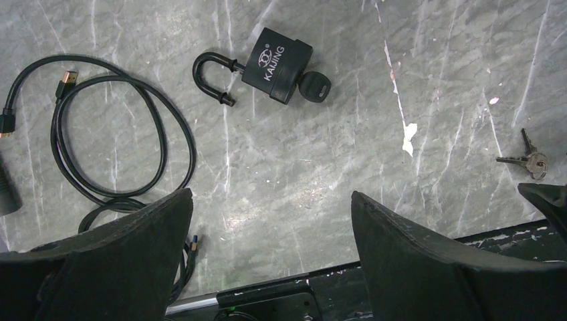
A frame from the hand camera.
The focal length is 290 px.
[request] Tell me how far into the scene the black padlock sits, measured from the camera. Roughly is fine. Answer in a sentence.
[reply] The distance from the camera to the black padlock is 26 cm.
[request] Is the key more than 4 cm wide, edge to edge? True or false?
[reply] False
